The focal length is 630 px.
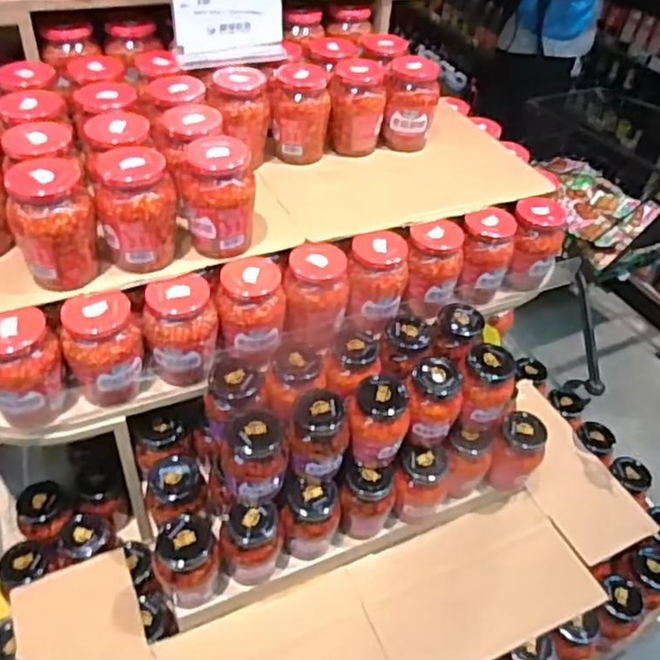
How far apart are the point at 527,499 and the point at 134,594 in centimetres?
54.1

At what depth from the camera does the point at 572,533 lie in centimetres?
87.4

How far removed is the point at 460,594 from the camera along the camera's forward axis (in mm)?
802

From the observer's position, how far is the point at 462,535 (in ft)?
2.81

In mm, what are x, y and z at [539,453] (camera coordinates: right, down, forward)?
(268, 158, 811)

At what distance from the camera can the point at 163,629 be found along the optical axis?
75.3 cm

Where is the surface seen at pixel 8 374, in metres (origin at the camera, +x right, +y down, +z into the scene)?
(-0.318, 0.044, 0.620)

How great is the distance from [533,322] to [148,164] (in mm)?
1973

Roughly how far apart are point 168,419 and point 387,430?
0.28m

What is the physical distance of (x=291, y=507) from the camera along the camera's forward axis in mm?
719

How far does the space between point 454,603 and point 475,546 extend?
8.5 cm

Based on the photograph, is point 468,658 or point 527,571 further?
point 527,571

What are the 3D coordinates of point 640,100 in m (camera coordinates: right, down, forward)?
(1.163, -0.862, 2.319)

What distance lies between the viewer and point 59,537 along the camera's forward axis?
0.84 m

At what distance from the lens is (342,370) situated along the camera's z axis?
2.470ft

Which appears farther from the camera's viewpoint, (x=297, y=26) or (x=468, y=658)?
(x=297, y=26)

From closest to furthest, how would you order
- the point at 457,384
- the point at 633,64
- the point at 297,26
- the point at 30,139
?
the point at 30,139 → the point at 457,384 → the point at 297,26 → the point at 633,64

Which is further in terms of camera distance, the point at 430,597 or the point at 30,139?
the point at 430,597

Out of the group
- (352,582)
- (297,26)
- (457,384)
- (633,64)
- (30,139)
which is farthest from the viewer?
(633,64)

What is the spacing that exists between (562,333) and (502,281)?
5.168 feet

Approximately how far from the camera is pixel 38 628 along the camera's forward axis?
2.418ft

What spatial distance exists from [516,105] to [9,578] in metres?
2.07

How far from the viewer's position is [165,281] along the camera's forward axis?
684mm
